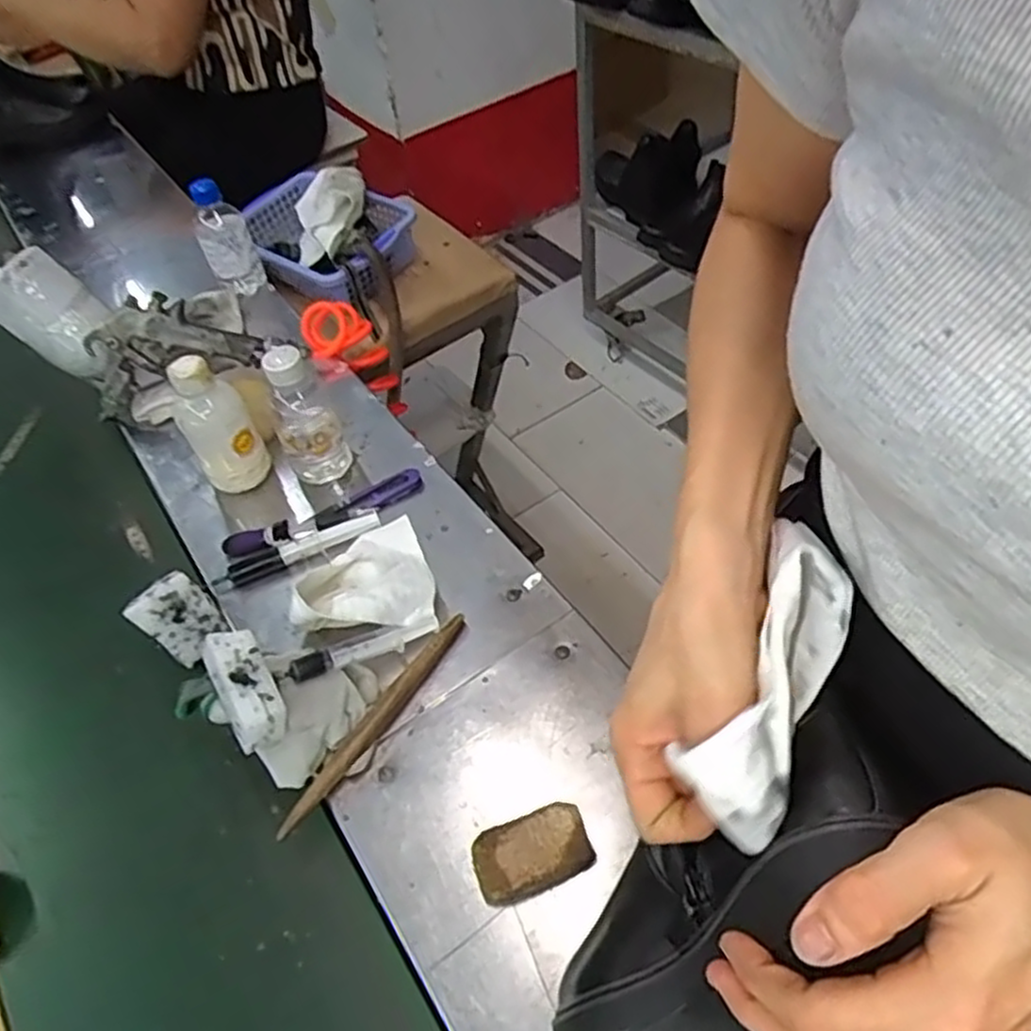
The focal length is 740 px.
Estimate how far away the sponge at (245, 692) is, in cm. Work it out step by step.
Edges: (221, 632), (269, 744)
Actual size ≈ 8.3 cm
Size in the image = sqrt((269 - 221)^2 + (744 - 632)^2) = 122 px
Distance = focal length * actual size / size in the image = 740 * 8.3 / 122 = 50.3 cm
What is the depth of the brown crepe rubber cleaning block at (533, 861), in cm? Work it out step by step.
Edges: (476, 877), (587, 833)
Actual size ≈ 7.6 cm
Size in the image = sqrt((587 - 476)^2 + (877 - 833)^2) = 119 px
Distance = focal length * actual size / size in the image = 740 * 7.6 / 119 = 47.3 cm
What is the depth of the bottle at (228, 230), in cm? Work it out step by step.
Edges: (199, 178), (249, 296)
Actual size ≈ 14.9 cm
Size in the image = sqrt((249 - 199)^2 + (296 - 178)^2) = 128 px
Distance = focal length * actual size / size in the image = 740 * 14.9 / 128 = 86.1 cm
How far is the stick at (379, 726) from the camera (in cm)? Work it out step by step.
Edges: (464, 618), (277, 837)
Actual size ≈ 20.7 cm
Size in the image = sqrt((464 - 277)^2 + (837 - 618)^2) = 288 px
Distance = focal length * actual size / size in the image = 740 * 20.7 / 288 = 53.2 cm
